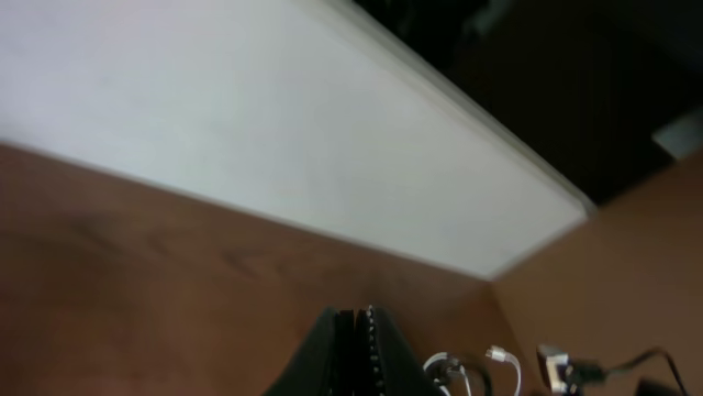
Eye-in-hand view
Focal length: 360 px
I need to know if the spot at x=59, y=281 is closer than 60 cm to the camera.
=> Yes
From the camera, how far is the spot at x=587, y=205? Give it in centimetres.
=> The camera is 97.3 cm from the spot at x=587, y=205.
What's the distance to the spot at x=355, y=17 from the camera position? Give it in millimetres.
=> Maybe 443 mm.
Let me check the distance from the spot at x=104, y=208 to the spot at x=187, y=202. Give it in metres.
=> ~0.118 m
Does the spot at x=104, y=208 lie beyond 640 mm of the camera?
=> No
